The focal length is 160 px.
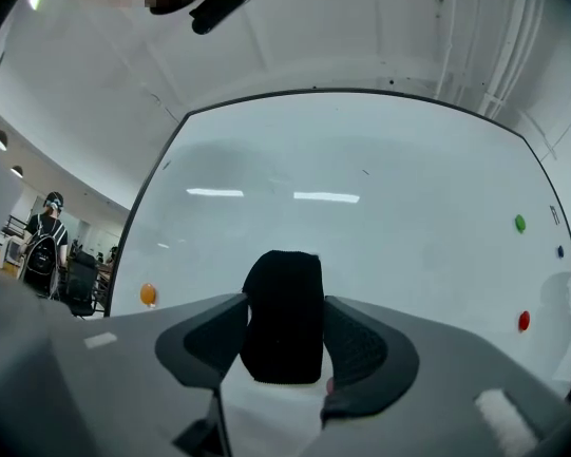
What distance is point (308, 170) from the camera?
21.0 cm

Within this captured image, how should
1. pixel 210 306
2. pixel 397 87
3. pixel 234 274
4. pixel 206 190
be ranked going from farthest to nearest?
pixel 397 87, pixel 206 190, pixel 234 274, pixel 210 306

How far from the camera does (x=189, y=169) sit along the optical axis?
25.3 cm

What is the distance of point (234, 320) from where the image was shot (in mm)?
81

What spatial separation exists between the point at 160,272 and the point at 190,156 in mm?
220

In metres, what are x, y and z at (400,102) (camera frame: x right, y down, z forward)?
(0.261, -0.277, 0.250)

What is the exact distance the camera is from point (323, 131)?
0.24m

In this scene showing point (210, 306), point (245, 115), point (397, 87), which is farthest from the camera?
point (397, 87)

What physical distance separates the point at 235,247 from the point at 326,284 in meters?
0.11

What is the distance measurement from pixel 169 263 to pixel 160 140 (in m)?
3.90

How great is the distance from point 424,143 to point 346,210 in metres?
0.21

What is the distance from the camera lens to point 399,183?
183 millimetres

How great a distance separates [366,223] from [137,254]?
339mm

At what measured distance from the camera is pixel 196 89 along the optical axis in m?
1.74

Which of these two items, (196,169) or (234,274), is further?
(196,169)

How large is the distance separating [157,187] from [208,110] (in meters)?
0.26

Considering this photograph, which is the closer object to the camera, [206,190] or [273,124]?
[206,190]

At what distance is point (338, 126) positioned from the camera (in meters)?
0.24

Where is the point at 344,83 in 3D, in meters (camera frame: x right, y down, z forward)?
(0.810, -1.931, 1.593)

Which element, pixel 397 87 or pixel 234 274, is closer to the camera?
pixel 234 274

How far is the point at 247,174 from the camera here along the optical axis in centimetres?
22.4

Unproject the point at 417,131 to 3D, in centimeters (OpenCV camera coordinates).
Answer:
(24.5, -17.4, 21.3)

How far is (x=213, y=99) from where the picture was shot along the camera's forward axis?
1.94m
